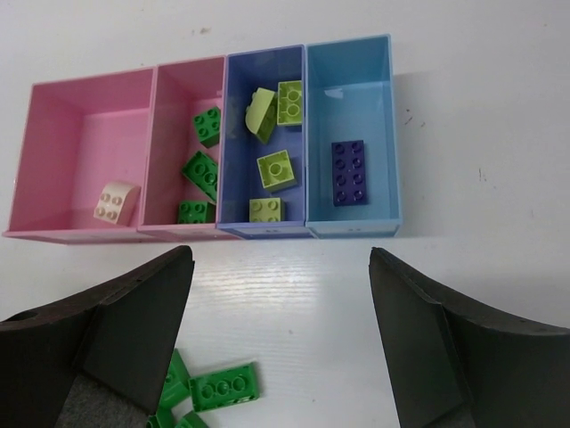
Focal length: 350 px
Q: In this frame, does nudging the green brick at pixel (230, 387) right put more distance between it and the gripper? Return a boolean.
A: false
Q: If the goal is to move the gripper toward the purple brick at pixel (349, 168), is the correct sideways direction left or right?
A: right
Q: In image coordinates, must the green brick at pixel (230, 387) move up or down to reach the blue tray at pixel (349, 85)?
A: up
Q: Determine if the green brick at pixel (230, 387) sits right or left of the blue tray at pixel (349, 85) in the picture.
A: left
Q: Looking at the frame, which way is the green brick at pixel (230, 387) from the purple brick at pixel (349, 168), up or down?
A: down
